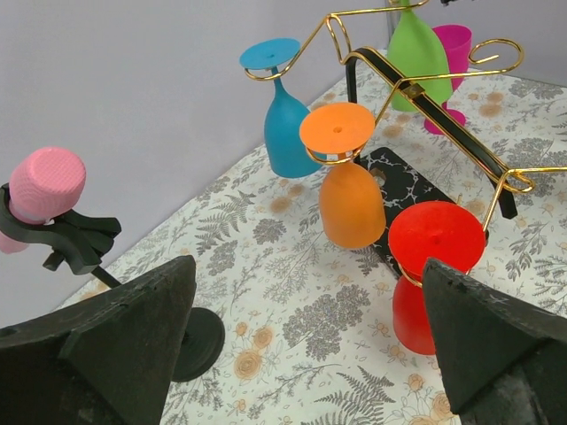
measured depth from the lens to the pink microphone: 26 centimeters
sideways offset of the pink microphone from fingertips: Left by 18 centimeters
